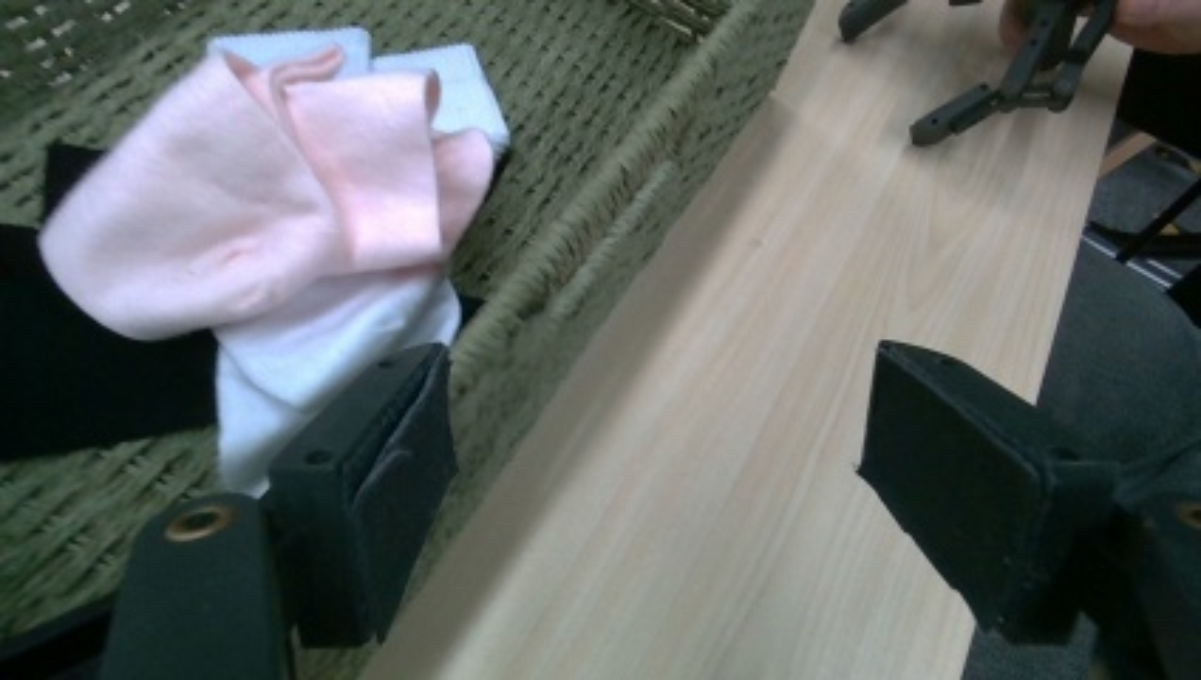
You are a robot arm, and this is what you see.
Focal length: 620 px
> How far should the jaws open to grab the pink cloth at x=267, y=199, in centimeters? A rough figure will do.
Approx. 8 centimeters.
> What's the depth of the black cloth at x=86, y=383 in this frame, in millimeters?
Approx. 203 millimeters.
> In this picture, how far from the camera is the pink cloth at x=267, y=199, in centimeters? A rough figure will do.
Approx. 19 centimeters.
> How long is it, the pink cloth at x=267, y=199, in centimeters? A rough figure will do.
Approx. 12 centimeters.
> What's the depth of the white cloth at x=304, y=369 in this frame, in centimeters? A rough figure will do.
Approx. 18 centimeters.
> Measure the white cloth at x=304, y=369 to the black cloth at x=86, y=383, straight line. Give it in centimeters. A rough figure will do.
Approx. 8 centimeters.
